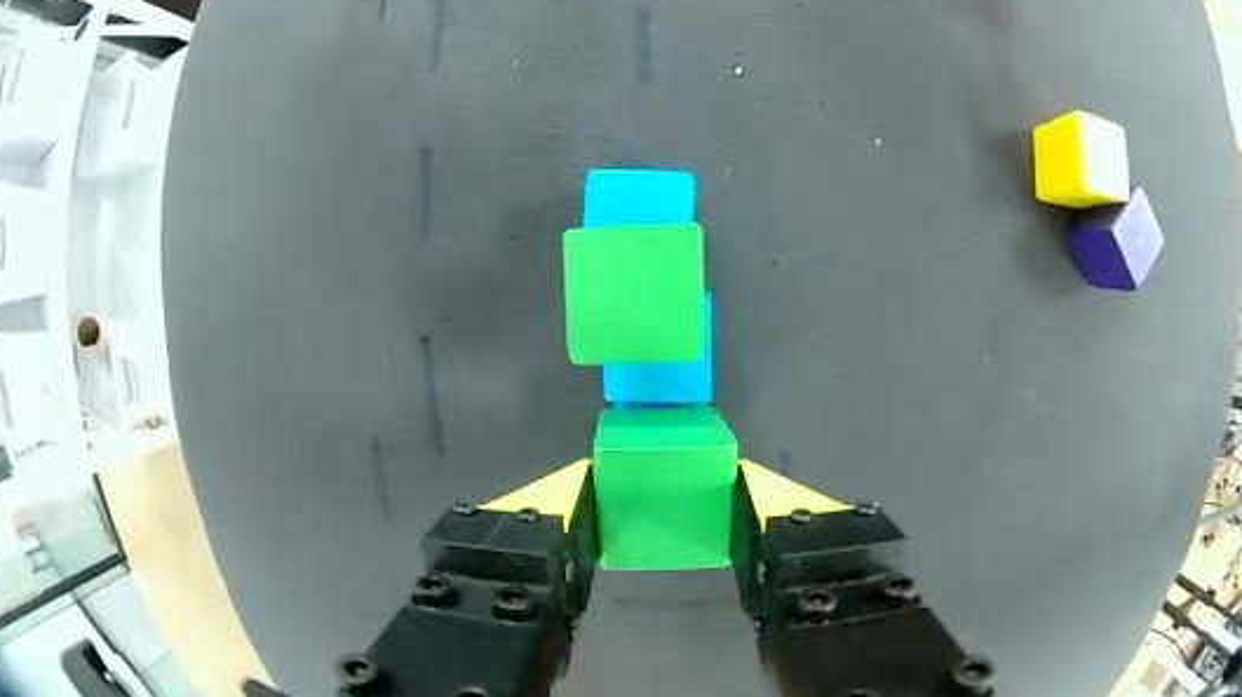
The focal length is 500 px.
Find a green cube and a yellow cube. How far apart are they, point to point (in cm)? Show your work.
Green cube: pixel (632, 280), depth ≈ 10.4 cm
Yellow cube: pixel (1081, 170), depth ≈ 12.4 cm
Gap in the image plane ≈ 15.8 cm
Depth gap = 12.4 - 10.4 = 2.0 cm
Distance = sqrt(gap in the image plane^2 + depth gap^2) = sqrt(15.8^2 + 2.0^2) = 15.9 cm
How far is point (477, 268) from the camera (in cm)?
16.8
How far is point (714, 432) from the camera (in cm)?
10.5
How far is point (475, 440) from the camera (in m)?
0.171
